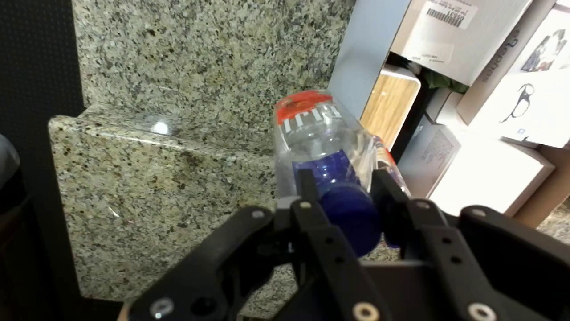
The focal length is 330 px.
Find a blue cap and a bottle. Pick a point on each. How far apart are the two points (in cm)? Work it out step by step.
Blue cap: at (347, 204), depth ≈ 14.5 cm
Bottle: at (325, 144), depth ≈ 19.2 cm
Difference in the image plane ≈ 2.9 cm
Depth difference = 19.2 - 14.5 = 4.7 cm
Total distance = √(difference in the image plane² + depth difference²) = √(2.9² + 4.7²) = 5.5 cm
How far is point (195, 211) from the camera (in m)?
0.650
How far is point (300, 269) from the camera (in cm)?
11.1
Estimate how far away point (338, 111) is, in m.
0.218
